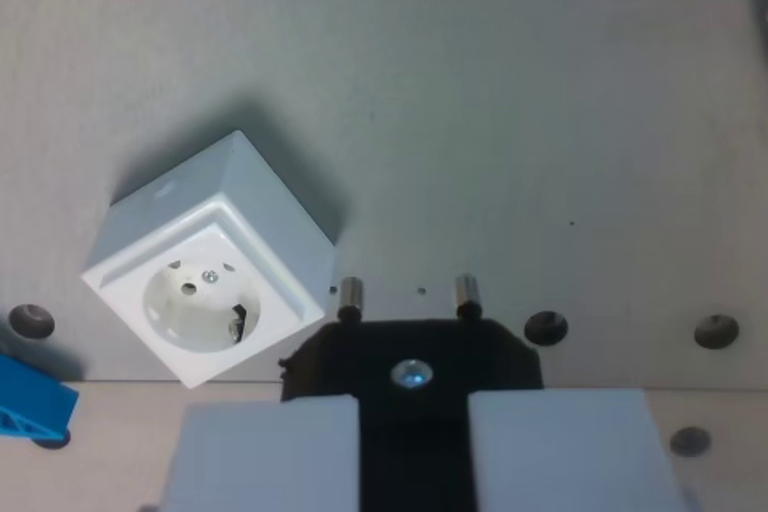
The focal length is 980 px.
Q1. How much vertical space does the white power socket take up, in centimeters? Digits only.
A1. 5.0

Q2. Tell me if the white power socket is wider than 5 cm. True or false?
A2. true

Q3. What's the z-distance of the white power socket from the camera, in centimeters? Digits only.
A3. 34.7

